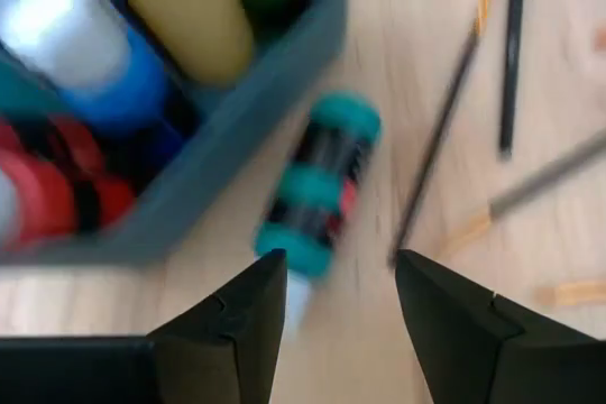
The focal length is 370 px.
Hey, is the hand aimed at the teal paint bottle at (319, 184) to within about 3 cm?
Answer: yes
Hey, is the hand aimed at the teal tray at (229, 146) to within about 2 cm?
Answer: no
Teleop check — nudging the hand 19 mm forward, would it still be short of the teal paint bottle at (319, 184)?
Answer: yes
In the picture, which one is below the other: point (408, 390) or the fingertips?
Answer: point (408, 390)
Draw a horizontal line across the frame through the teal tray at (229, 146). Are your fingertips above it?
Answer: no
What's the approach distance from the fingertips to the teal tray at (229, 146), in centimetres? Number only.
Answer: 5.4
